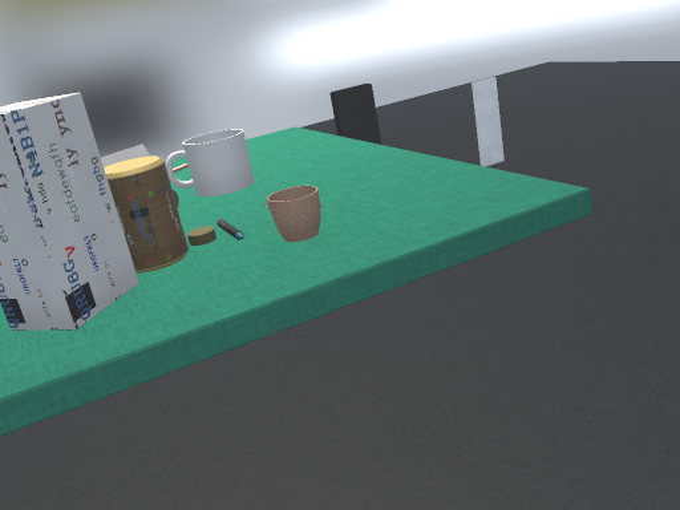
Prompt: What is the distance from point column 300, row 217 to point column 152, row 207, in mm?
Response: 154

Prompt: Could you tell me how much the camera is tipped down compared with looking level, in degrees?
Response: 20

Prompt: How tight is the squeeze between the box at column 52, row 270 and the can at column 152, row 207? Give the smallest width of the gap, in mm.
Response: 24

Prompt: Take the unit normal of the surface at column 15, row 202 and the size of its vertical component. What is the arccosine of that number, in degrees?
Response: 90

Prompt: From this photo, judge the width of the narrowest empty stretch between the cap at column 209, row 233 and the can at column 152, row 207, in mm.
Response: 10

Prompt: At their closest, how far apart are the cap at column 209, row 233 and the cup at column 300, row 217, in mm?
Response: 86

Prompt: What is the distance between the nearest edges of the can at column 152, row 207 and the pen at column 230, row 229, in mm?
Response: 51

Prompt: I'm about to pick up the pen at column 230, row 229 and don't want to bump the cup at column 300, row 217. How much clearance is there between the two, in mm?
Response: 42

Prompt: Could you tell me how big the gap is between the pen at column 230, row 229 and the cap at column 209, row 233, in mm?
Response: 12

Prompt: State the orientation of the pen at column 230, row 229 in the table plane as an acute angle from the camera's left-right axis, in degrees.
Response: 64

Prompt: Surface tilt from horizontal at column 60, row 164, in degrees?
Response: 90

